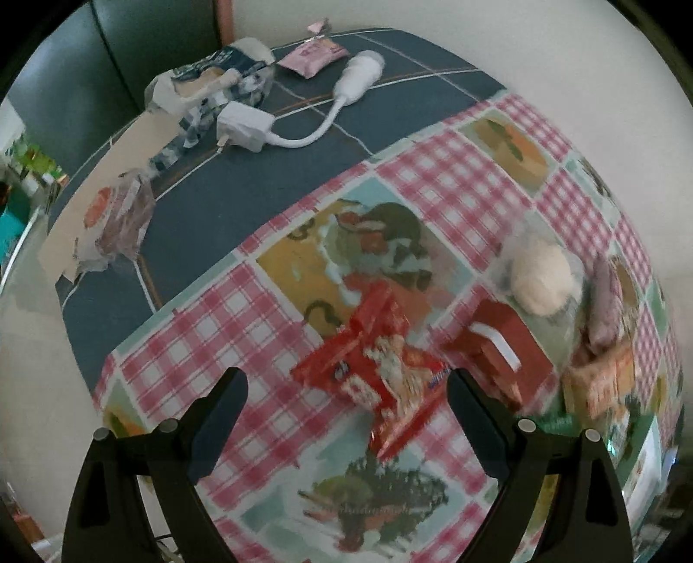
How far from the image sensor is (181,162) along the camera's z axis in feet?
0.618

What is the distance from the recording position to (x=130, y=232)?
0.493 feet

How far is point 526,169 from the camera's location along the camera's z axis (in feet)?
0.733

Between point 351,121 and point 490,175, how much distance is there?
5.70 inches

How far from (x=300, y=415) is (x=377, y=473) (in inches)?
2.42

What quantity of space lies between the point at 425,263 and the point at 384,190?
6.6 centimetres

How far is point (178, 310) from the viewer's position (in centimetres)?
15.5

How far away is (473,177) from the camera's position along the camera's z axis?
20.9 cm

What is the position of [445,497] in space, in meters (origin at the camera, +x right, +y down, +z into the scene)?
(0.070, 0.139, 0.137)

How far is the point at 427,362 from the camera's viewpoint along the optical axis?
14.1 cm

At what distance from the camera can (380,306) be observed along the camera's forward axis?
0.446 ft

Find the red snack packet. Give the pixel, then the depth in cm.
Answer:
(381, 377), 11.6 cm

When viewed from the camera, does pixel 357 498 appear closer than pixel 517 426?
No

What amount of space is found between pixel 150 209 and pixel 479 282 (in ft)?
0.871

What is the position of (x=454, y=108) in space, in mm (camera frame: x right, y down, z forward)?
(131, -226, 240)

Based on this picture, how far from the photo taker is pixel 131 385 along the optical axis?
13.0 centimetres

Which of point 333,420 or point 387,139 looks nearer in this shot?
point 333,420

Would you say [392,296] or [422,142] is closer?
[392,296]
